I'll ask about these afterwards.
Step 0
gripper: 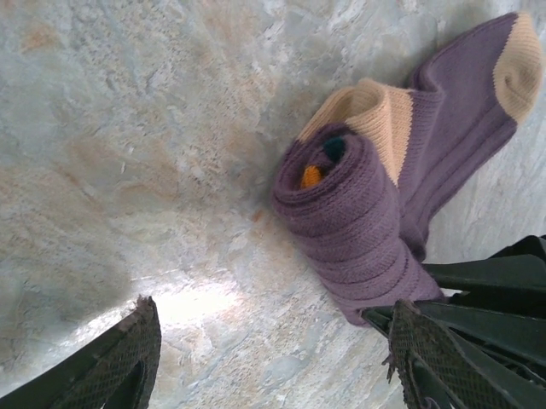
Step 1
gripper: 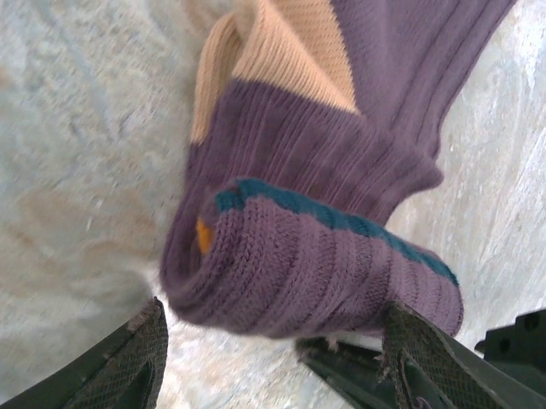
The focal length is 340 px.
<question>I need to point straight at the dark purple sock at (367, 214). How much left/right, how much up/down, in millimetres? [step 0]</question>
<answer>right by 30, up by 19</answer>
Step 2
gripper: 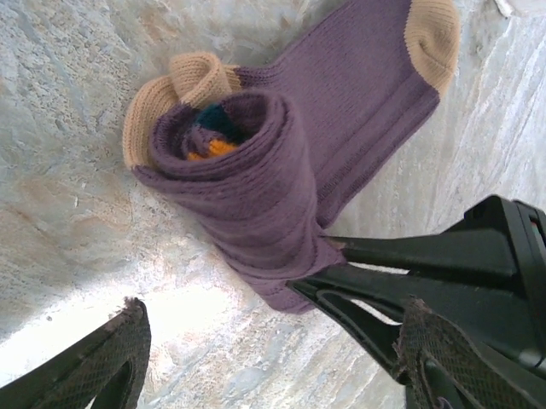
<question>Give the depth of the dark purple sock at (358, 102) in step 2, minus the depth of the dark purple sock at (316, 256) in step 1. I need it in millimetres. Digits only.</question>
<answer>81</answer>
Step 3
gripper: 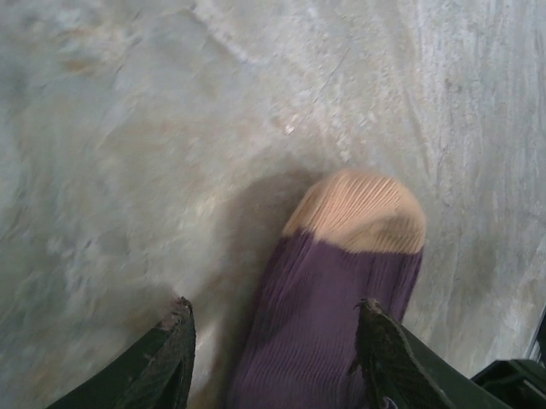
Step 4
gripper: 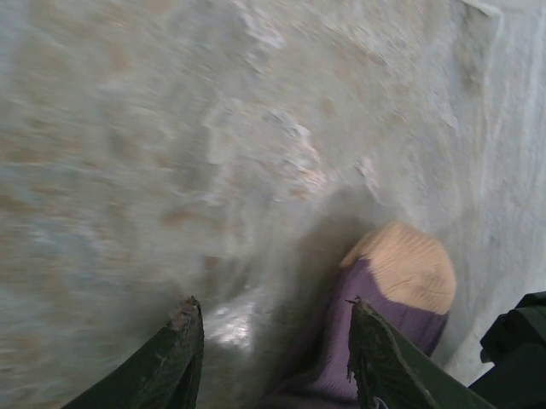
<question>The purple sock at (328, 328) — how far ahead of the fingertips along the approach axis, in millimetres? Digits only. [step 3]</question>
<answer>20</answer>
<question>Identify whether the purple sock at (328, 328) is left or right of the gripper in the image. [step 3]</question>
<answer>right</answer>
